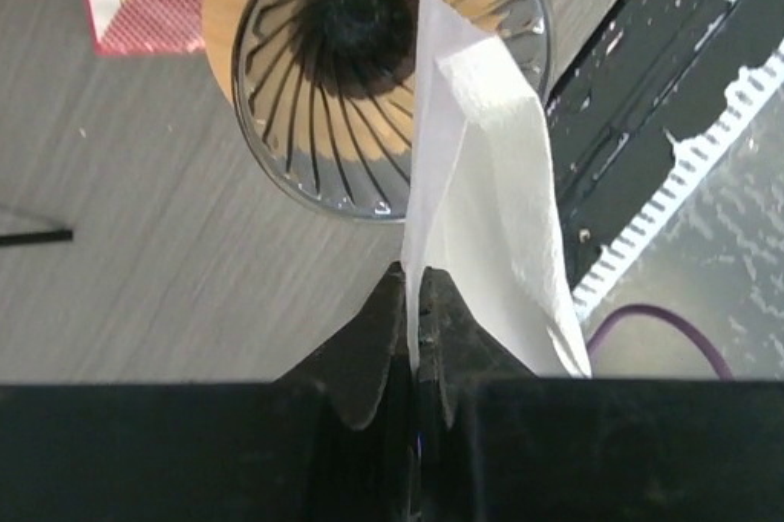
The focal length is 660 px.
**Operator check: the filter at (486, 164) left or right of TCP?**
Pretty sure it's right.

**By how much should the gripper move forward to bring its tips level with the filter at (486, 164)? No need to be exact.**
0.01 m forward.

